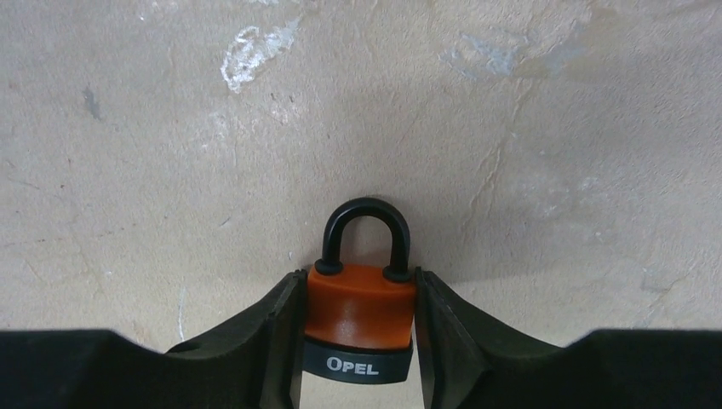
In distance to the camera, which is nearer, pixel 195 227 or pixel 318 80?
pixel 318 80

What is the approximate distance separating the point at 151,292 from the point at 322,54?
0.422 feet

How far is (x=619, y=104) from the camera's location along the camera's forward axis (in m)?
0.125

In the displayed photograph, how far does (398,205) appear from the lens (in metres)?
0.143

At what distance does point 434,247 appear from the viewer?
0.148 metres

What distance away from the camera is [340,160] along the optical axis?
0.138 metres

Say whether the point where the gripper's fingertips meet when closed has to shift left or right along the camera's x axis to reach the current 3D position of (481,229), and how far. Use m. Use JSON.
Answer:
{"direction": "right", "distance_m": 0.047}

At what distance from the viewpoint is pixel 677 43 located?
117 millimetres

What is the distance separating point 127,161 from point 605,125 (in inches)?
7.00

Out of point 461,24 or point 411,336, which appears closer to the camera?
point 461,24

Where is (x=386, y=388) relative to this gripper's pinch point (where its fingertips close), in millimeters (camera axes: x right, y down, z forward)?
(12, 51, 31)

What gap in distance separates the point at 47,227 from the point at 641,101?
237 mm

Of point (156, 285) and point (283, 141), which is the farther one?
point (156, 285)

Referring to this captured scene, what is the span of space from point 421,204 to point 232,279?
8.7 cm

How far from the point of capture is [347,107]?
131mm

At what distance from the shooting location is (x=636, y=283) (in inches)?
5.85

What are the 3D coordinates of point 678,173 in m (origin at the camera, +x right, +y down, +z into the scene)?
(0.112, -0.012, 0.132)

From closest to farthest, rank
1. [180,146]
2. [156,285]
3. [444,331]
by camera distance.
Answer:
[444,331], [180,146], [156,285]

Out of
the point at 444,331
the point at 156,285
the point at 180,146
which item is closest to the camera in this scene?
the point at 444,331

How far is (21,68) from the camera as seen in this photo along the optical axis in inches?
5.22

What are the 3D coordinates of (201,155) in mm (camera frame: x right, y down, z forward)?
(-63, -20, 140)

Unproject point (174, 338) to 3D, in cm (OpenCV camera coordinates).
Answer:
(-9.2, 6.2, 17.4)

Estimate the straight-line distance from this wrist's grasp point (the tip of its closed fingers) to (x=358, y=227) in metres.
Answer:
0.028

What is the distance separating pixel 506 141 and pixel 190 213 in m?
0.126

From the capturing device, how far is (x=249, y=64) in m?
0.127

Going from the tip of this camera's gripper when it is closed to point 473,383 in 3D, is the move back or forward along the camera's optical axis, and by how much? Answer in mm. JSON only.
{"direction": "back", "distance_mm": 79}

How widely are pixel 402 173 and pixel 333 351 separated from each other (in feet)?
0.234
